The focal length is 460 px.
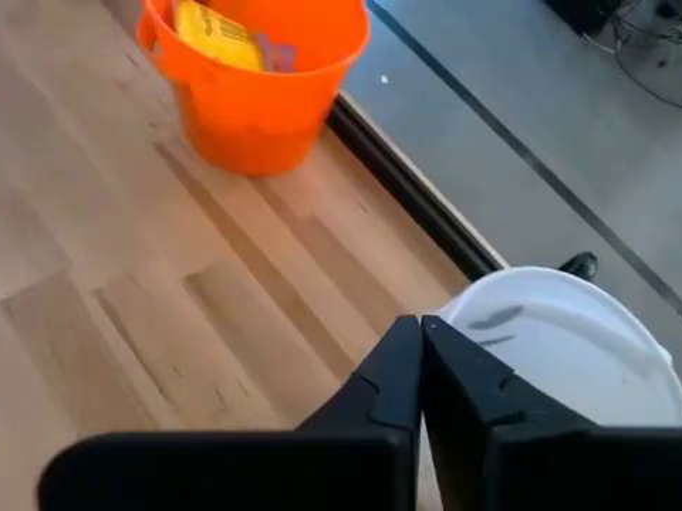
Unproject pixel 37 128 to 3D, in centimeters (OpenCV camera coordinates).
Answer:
(-22.0, -9.3, 35.5)

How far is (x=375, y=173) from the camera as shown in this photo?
0.404 metres

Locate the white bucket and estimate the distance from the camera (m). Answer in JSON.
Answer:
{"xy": [557, 348], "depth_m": 0.287}

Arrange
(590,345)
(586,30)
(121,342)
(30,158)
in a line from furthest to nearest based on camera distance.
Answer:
(586,30)
(30,158)
(121,342)
(590,345)

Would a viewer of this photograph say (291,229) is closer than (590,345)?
No

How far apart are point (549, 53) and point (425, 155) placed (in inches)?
43.10

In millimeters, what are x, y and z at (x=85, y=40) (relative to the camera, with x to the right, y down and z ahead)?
(-213, -181, 406)

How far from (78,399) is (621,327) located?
1.022ft

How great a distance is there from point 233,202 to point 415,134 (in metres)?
1.439

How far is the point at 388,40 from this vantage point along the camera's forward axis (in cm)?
192.6

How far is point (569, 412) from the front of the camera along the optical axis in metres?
0.061

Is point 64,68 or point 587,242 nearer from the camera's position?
point 64,68

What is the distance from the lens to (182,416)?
0.282 m

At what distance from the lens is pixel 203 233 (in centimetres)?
34.4

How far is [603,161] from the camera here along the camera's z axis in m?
1.888

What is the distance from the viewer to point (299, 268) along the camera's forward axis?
0.347 meters

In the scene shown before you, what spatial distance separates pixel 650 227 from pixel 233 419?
1.980 meters

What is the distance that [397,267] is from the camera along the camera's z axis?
0.367 metres
